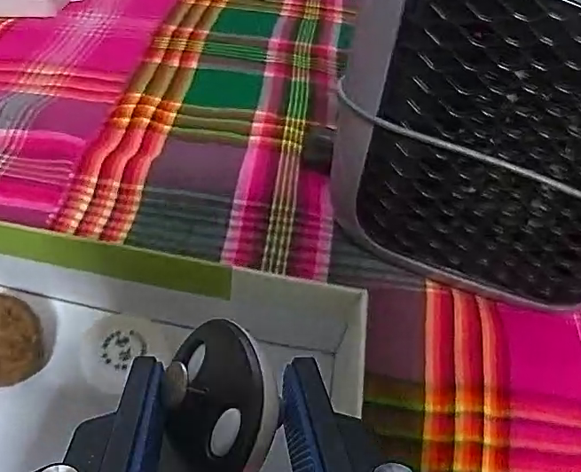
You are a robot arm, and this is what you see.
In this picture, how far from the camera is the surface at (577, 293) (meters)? Roughly 0.167 m.
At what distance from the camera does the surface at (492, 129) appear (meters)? Roughly 0.143 m.
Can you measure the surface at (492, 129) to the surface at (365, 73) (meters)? Roughly 0.039 m.
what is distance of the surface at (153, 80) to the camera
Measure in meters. Roughly 0.262 m.
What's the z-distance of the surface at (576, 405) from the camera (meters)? Roughly 0.170 m.
